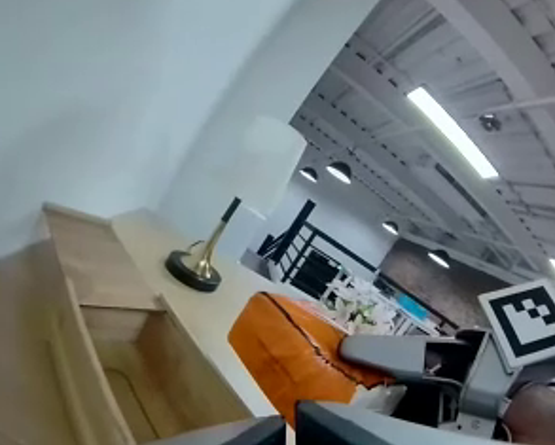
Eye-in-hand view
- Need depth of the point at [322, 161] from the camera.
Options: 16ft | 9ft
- 16ft
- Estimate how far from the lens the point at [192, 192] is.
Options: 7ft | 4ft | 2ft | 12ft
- 4ft
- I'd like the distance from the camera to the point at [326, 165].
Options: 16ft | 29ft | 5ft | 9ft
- 16ft
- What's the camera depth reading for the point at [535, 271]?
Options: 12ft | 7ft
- 12ft
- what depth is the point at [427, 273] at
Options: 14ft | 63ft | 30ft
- 14ft
